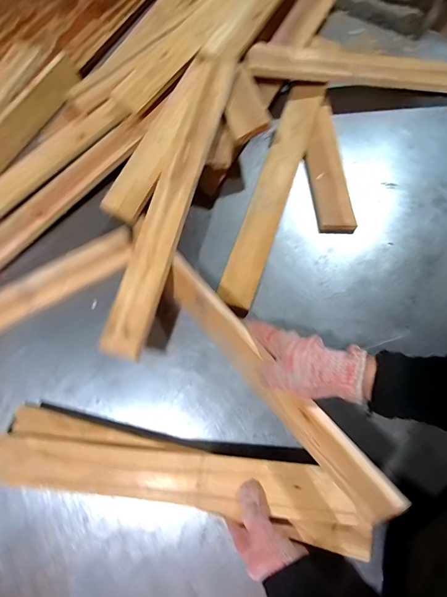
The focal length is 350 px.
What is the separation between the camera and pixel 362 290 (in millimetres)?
564

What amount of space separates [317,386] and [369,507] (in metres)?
0.133

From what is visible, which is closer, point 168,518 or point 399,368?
point 399,368

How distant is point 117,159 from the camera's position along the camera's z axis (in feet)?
1.958

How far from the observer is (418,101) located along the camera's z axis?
2.159 feet

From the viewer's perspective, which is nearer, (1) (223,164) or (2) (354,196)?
(1) (223,164)

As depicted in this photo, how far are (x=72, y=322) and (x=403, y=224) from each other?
1.889ft

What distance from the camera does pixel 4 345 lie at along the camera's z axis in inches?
21.56

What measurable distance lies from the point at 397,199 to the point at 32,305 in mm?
642

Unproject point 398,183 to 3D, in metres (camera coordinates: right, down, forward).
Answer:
(0.312, -0.204, 0.618)

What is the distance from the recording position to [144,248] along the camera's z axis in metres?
0.496

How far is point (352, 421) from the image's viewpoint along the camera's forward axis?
501mm

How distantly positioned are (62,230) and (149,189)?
0.173 meters

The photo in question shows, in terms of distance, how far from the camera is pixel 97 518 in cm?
49.1

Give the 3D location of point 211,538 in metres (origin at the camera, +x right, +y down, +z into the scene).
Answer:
(-0.017, 0.333, 0.482)

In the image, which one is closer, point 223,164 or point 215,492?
point 215,492

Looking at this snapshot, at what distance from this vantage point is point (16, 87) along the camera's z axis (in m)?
0.682

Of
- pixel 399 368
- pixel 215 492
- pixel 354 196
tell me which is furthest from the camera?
pixel 354 196

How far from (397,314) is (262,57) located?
49.2 cm

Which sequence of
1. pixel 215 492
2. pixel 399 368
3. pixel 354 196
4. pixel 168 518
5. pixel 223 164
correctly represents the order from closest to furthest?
pixel 399 368 < pixel 215 492 < pixel 168 518 < pixel 223 164 < pixel 354 196

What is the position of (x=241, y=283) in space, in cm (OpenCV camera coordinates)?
(2.9, -2.3, 54.5)

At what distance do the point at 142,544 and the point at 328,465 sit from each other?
0.960 ft

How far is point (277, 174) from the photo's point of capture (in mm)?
600
